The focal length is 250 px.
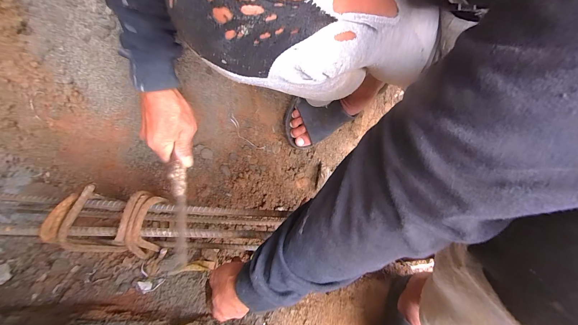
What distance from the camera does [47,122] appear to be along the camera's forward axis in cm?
49.9

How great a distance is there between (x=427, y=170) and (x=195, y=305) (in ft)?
1.640

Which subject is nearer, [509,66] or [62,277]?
[509,66]

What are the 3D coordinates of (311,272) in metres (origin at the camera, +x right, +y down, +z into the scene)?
(0.019, 0.096, 0.222)

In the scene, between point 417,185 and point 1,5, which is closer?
point 417,185

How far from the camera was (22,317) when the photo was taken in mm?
391

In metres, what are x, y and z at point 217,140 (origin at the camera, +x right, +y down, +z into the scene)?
(-0.157, -0.049, 0.559)

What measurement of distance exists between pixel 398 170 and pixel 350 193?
4.6 cm

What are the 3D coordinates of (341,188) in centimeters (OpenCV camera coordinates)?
(3.9, 2.0, 18.8)

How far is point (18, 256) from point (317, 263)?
65.3 centimetres

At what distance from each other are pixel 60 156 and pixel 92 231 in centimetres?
30.8

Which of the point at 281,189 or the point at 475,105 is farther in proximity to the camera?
the point at 281,189

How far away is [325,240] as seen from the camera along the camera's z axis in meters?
0.195

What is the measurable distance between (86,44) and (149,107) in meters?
0.238

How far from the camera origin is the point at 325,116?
1.690 feet

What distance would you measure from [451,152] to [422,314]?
0.332 meters

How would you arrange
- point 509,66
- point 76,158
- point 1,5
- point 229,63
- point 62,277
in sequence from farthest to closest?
point 76,158, point 62,277, point 1,5, point 229,63, point 509,66

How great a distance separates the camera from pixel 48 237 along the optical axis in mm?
354

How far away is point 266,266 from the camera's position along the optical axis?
0.264 meters

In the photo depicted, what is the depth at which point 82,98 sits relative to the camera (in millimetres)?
480

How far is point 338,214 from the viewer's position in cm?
18.7

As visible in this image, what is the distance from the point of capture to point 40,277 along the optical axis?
49.0 centimetres

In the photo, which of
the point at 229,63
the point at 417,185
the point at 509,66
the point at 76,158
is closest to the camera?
the point at 509,66
